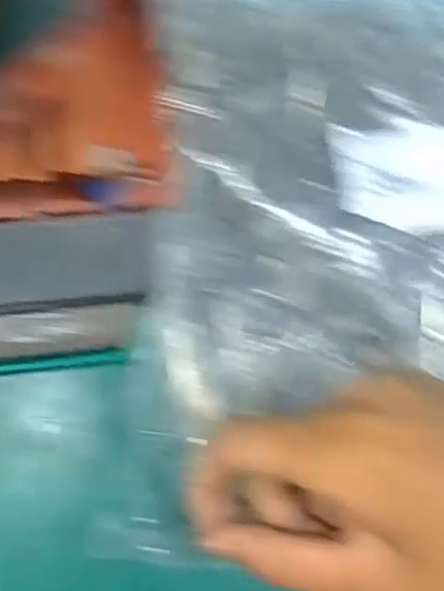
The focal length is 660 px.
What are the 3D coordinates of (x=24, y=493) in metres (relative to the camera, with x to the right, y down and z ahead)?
(-0.089, 0.090, 0.282)

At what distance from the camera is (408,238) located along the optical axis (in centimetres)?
28.5

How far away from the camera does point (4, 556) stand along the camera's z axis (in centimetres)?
27.5

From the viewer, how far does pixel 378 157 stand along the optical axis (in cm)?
28.8

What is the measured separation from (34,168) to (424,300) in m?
0.177

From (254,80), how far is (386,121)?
0.192ft

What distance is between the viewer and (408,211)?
0.931ft

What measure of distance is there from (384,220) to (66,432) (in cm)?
16.6

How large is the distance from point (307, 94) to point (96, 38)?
0.116 meters

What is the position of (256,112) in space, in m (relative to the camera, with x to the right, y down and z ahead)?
(0.014, -0.077, 0.291)

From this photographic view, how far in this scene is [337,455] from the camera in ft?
0.630

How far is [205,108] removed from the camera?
0.937 ft

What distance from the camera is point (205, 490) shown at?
0.737ft

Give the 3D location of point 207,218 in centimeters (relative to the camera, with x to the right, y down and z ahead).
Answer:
(-0.7, -3.1, 27.1)

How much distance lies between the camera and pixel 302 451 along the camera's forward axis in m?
0.196

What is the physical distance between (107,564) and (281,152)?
19.8 centimetres

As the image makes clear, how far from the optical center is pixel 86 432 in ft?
0.952
